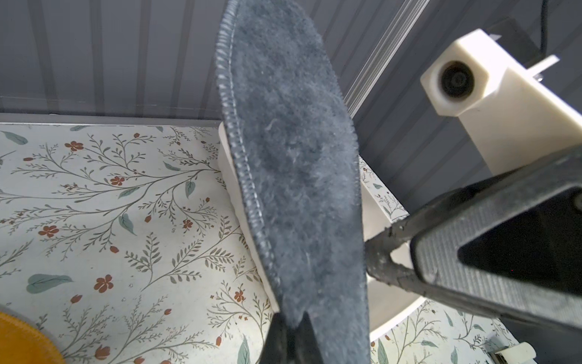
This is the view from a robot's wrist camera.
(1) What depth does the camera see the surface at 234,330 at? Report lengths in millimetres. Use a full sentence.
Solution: The surface at 234,330 is at a depth of 282 millimetres.
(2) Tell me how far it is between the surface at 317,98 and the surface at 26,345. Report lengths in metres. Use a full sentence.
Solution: Taking depth into account, the surface at 317,98 and the surface at 26,345 are 0.293 metres apart.
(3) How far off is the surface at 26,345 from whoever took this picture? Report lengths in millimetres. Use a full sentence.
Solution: The depth of the surface at 26,345 is 201 millimetres.
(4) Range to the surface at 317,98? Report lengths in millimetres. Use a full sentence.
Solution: From the lens, the surface at 317,98 is about 140 millimetres away.
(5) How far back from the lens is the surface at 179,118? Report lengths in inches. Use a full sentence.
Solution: Along the camera's viewing axis, the surface at 179,118 is 19.8 inches out.
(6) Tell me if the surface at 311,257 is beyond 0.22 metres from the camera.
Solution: No.
